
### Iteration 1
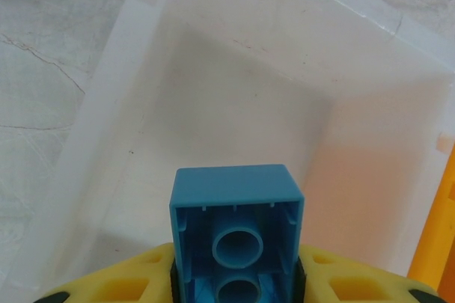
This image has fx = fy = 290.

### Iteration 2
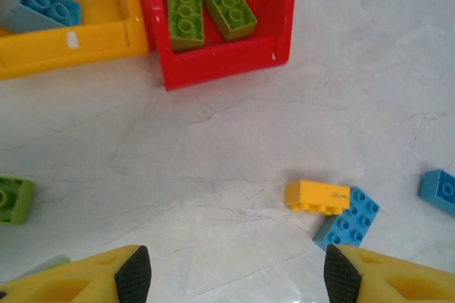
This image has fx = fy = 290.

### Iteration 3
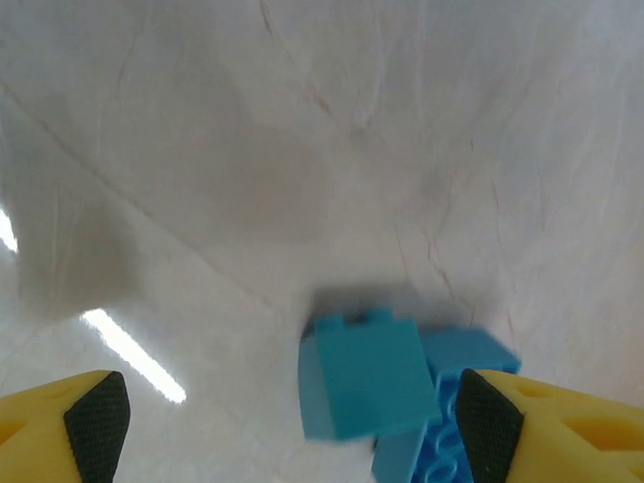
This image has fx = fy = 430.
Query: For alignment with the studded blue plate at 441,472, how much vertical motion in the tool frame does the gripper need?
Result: down 6.8cm
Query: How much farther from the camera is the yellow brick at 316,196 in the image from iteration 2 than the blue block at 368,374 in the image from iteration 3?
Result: 13.1cm
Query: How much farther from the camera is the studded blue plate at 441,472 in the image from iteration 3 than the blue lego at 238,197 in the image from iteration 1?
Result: 7.8cm
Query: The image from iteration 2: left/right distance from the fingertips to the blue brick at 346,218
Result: right 9.9cm
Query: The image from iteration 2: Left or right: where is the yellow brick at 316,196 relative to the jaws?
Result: right
